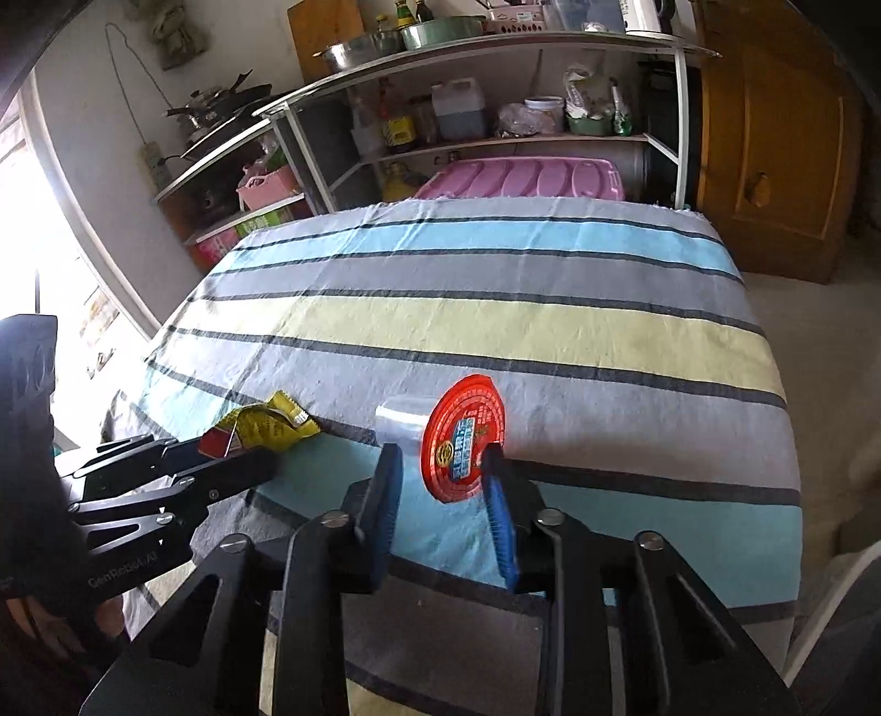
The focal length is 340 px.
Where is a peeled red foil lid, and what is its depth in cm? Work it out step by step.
Pixel: (466, 421)
Edges: (433, 496), (491, 380)
Apparent size = sqrt((491 - 433)^2 + (496 - 380)^2) = 130 px
Actual size: about 4.5 cm
Depth = focal length * actual size / apparent size = 340 * 4.5 / 130 = 11.8 cm
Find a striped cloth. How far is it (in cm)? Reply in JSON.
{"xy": [610, 321], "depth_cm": 16.4}
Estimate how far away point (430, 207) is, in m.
0.299
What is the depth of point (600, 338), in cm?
15.9
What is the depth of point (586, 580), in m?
0.055
